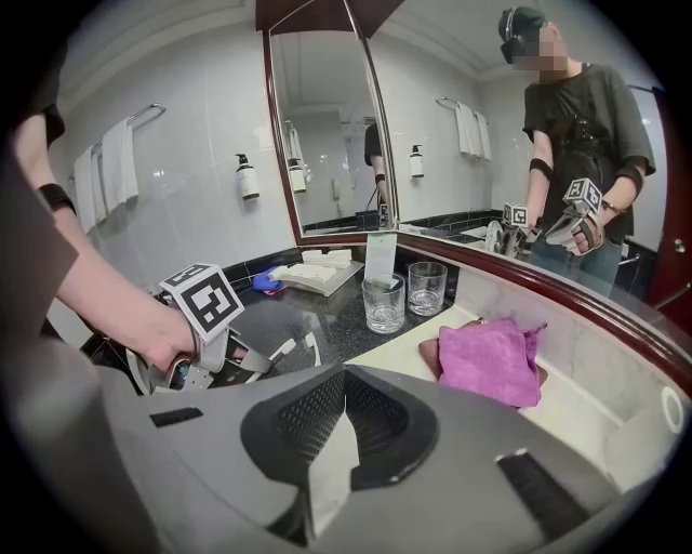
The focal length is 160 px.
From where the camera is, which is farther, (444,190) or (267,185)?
(444,190)

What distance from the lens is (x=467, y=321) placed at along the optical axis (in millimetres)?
274

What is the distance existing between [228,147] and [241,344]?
2.234 ft

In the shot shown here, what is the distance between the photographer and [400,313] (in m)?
0.284

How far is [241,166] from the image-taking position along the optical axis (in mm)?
424

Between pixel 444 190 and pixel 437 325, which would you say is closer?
pixel 437 325

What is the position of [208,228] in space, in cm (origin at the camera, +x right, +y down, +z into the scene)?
(-53.2, -20.1, 49.2)

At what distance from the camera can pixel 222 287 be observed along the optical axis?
16.7cm

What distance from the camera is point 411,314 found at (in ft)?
1.081

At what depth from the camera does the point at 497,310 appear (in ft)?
0.741

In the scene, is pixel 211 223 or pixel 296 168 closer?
pixel 211 223

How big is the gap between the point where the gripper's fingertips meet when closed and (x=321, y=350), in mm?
197

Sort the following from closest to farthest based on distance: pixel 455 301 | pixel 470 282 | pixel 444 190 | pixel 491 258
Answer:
pixel 491 258, pixel 470 282, pixel 455 301, pixel 444 190

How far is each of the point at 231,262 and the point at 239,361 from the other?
53.6cm

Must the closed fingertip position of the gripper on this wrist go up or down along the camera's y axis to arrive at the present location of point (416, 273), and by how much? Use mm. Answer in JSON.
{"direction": "up", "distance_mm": 71}

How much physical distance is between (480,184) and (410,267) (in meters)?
1.344

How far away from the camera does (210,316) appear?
0.148 m

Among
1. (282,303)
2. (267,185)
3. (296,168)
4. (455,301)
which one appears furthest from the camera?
(296,168)

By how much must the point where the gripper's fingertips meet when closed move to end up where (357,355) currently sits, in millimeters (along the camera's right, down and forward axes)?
(23, 72, 156)

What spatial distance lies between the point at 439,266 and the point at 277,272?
20.39 inches

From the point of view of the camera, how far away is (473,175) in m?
0.901

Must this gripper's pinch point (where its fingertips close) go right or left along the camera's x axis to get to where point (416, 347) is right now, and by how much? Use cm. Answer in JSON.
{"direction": "right", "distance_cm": 12.3}

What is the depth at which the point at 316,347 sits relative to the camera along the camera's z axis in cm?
28.1

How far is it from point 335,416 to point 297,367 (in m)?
0.198

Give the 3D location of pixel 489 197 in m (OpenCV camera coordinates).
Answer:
(1.244, -0.742, 1.072)

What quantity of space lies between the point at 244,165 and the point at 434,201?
3.175ft

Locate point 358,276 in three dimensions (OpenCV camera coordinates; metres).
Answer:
(0.034, -0.017, 0.533)
